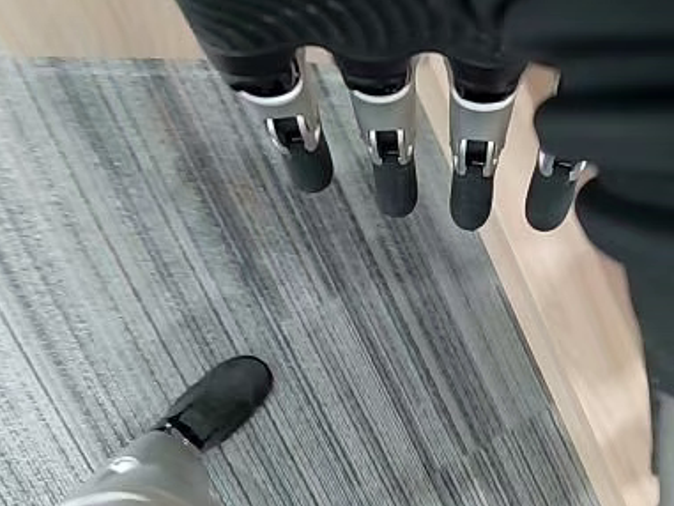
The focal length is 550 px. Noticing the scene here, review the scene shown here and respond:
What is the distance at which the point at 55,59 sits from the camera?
2.112 feet

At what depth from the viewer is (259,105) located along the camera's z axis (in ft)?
0.441

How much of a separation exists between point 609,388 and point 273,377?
0.409 metres

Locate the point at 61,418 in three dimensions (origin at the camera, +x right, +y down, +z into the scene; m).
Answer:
(-0.269, 0.167, 0.584)

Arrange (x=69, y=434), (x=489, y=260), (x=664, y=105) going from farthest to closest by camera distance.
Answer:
1. (x=489, y=260)
2. (x=69, y=434)
3. (x=664, y=105)

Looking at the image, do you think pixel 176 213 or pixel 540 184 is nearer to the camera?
pixel 540 184

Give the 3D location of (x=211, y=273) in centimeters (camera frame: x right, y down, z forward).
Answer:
(-13.2, 2.5, 63.0)

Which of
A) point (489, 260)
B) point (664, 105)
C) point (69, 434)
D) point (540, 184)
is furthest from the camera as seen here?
point (489, 260)

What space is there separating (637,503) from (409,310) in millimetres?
381

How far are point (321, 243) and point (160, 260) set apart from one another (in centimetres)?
16.9

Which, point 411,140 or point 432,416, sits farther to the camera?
point 432,416

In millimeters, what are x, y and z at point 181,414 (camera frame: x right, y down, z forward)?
(-151, 161, 560)

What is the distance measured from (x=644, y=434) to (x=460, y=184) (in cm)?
62.8

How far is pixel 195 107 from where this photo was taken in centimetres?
66.2

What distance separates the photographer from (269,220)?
25.63 inches

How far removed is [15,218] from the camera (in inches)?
24.15

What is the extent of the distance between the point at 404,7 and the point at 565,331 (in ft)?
2.071

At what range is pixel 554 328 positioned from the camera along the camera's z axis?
633mm

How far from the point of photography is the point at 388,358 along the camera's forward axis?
643 mm

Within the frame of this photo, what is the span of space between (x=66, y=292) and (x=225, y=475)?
242mm

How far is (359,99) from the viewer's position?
0.146m

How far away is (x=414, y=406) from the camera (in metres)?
0.637

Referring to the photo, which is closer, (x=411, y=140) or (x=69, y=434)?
(x=411, y=140)
